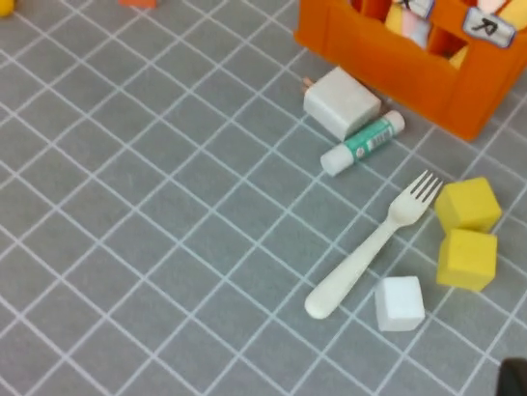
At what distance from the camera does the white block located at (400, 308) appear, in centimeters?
The depth is 41.4 centimeters.
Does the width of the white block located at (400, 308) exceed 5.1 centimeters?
nope
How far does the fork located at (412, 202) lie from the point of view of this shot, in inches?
The depth is 19.1 inches.
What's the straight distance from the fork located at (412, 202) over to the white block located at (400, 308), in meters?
My estimate is 0.111 meters.
